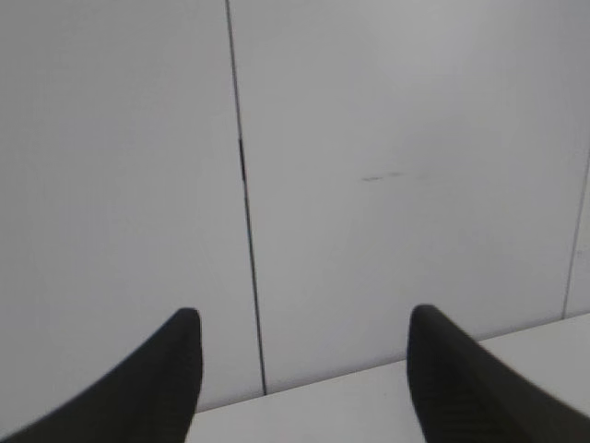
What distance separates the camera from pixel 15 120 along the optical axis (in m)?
0.360

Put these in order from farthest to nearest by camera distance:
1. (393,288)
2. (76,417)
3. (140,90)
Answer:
(393,288) > (140,90) > (76,417)

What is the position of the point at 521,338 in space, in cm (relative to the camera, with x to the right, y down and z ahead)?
(26.8, 15.6, 54.3)

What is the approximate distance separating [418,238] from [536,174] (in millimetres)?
154

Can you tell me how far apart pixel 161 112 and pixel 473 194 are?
13.34 inches

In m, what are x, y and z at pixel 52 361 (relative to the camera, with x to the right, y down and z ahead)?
(-0.229, 0.146, 0.432)

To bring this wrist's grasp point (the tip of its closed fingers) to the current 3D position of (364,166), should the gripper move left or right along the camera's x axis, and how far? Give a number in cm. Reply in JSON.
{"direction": "right", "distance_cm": 6.7}

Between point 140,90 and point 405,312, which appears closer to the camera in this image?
point 140,90

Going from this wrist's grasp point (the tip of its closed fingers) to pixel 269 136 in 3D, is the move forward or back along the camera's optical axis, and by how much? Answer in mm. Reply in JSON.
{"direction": "forward", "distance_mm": 295}

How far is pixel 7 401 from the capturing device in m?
0.427

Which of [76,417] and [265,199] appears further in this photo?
[265,199]

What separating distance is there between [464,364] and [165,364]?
0.059 m

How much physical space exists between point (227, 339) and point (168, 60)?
28.0 cm

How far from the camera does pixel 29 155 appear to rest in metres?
0.371

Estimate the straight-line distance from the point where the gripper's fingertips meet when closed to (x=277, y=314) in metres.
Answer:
0.372

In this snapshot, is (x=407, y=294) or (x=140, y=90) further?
(x=407, y=294)

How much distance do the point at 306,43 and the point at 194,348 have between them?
0.339m

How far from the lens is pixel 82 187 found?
15.38 inches

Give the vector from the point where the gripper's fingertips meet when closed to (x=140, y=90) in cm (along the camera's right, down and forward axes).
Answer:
(-13.0, -13.1, 25.6)

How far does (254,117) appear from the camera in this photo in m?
0.406

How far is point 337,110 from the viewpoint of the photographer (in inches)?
16.76

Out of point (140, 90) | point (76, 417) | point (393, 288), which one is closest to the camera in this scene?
point (76, 417)

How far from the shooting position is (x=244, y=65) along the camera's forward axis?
38.9cm

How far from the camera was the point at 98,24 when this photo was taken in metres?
0.354

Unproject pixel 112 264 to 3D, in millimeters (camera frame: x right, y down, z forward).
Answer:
(-168, 53, 420)

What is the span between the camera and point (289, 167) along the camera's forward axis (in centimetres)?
43.2

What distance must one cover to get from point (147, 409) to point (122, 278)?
37.1 centimetres
